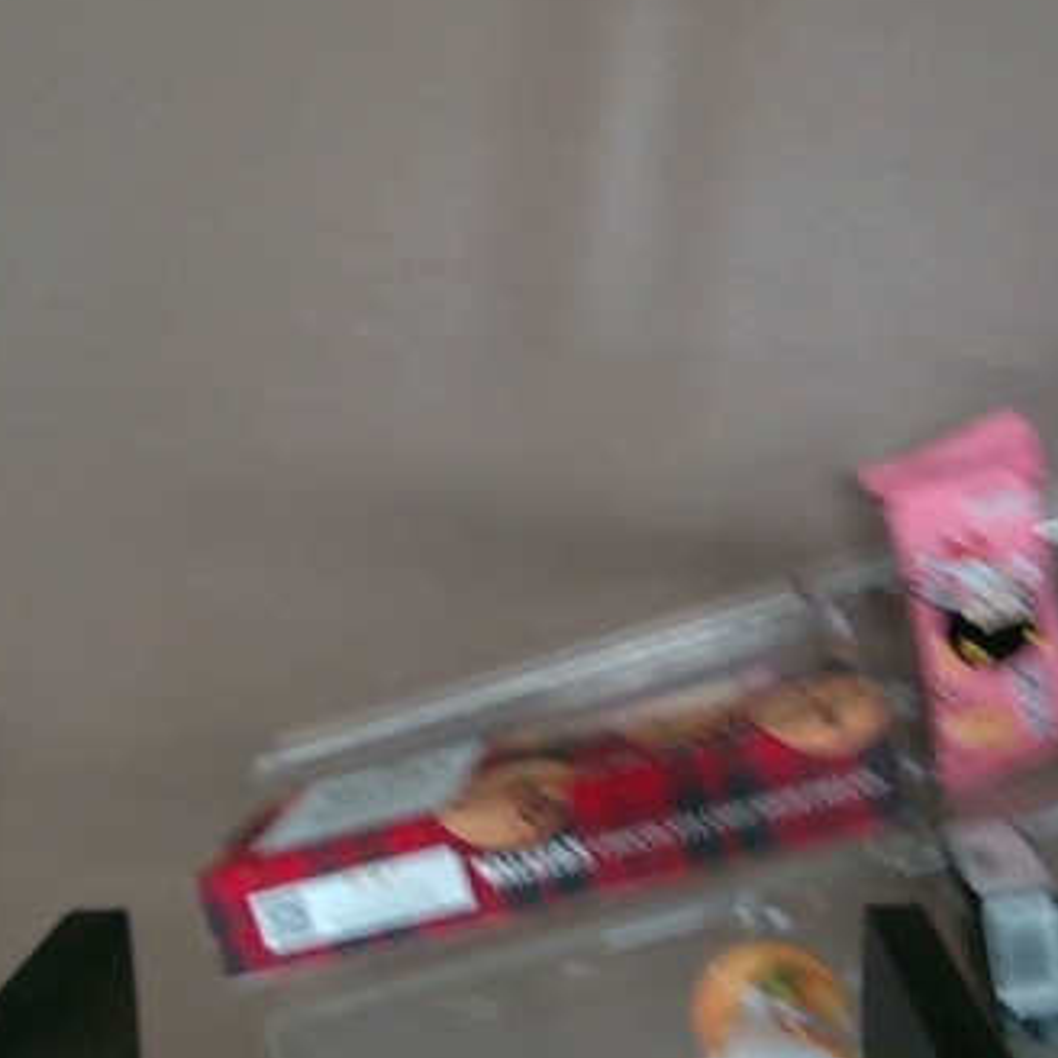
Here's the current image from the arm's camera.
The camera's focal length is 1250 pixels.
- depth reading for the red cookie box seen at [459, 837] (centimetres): 41
